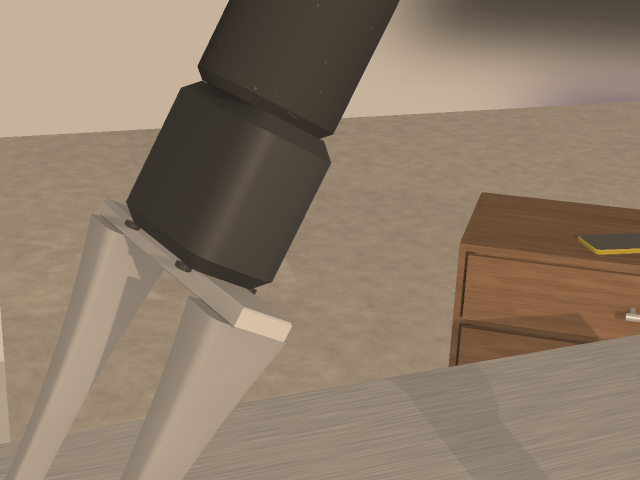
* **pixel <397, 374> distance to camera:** 8 feet
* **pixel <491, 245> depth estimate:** 5 feet
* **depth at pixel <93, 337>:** 1 foot
